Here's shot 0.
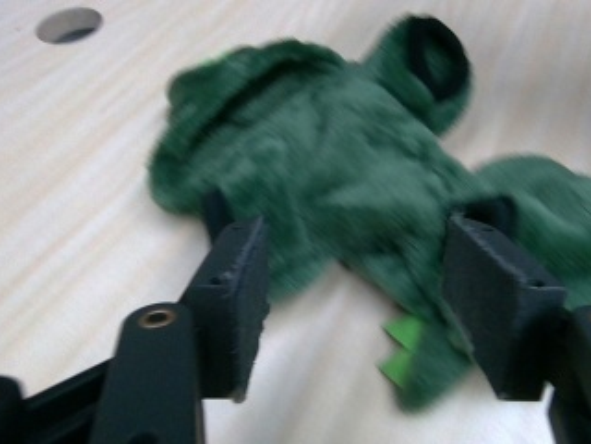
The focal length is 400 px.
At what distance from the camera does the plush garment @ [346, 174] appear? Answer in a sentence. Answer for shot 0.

It's about 18.0 centimeters away.

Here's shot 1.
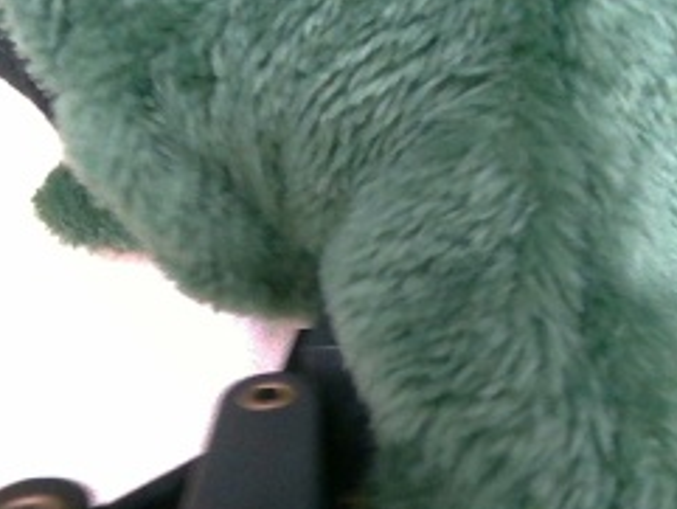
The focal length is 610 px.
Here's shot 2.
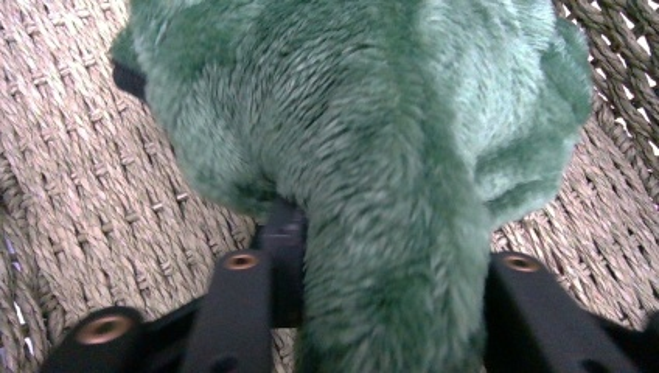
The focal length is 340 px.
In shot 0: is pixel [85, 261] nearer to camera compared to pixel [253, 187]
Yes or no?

no

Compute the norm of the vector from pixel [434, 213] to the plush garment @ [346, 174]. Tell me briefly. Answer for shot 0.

4.2 centimeters or so.

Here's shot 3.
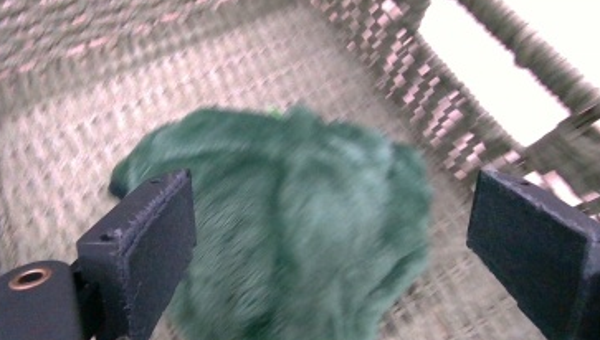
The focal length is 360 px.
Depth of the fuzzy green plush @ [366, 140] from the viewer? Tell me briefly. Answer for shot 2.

Maybe 6.6 centimeters.

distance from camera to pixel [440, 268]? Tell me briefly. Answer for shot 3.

Estimated at 21.2 centimeters.

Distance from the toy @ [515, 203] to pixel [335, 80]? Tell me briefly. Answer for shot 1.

2.7 centimeters or so.

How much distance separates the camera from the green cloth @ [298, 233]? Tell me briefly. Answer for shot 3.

About 13.7 centimeters from the camera.

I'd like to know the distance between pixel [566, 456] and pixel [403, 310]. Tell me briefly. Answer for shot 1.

approx 2.4 centimeters

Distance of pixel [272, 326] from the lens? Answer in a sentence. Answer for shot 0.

It's about 18.7 centimeters away.

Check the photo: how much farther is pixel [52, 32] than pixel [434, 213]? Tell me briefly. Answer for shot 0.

Estimated 16.5 centimeters.

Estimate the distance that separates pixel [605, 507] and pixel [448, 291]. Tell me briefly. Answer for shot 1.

About 2.8 centimeters.

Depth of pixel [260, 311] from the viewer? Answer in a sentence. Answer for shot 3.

It's about 13.1 centimeters away.

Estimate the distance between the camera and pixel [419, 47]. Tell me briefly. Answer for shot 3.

20.4 centimeters or so.

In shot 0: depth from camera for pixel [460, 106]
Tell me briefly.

22.5 centimeters.

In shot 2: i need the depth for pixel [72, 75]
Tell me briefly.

Estimated at 15.5 centimeters.

